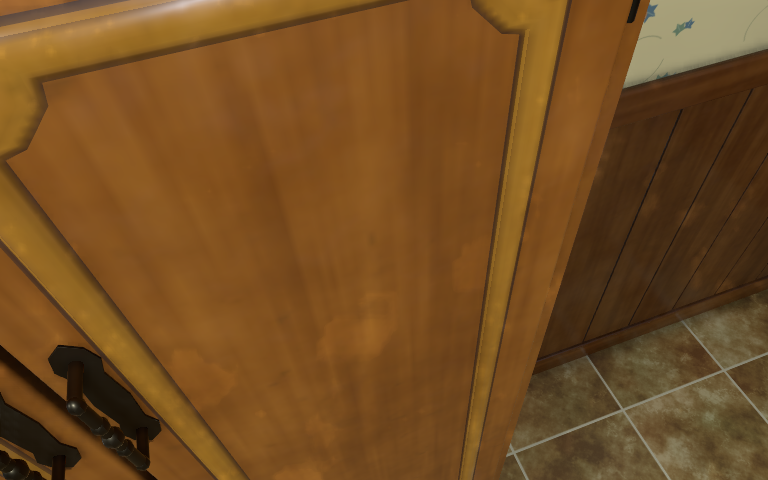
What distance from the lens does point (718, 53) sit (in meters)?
0.848

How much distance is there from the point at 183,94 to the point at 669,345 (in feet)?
5.326

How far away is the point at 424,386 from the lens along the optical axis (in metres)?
0.567

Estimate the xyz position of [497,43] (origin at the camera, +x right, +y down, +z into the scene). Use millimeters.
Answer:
(60, -104, 290)

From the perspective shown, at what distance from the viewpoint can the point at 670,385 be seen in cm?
147.4

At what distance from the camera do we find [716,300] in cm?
157.3

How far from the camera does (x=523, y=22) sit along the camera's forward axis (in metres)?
0.283

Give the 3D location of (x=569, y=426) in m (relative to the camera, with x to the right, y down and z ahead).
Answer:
(0.481, 0.484, 1.418)

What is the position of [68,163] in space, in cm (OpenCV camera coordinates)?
(-14.9, -3.6, 25.8)

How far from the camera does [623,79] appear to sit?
372 millimetres

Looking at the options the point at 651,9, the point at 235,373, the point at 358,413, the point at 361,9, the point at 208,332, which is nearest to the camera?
the point at 361,9

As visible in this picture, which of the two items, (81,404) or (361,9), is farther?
(81,404)

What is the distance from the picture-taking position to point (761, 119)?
3.308ft

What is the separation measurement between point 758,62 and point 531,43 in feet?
2.594

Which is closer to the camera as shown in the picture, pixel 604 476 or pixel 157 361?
pixel 157 361

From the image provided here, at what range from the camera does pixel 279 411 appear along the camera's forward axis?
50.1 centimetres

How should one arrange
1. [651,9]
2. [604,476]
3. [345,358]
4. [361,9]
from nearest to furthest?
[361,9]
[345,358]
[651,9]
[604,476]

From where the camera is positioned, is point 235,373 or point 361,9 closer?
point 361,9

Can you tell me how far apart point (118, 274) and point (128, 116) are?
0.354 feet

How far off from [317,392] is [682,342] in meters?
1.401

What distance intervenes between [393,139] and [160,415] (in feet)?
0.973

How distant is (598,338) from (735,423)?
38.4 cm

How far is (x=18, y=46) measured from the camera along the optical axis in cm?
21.0
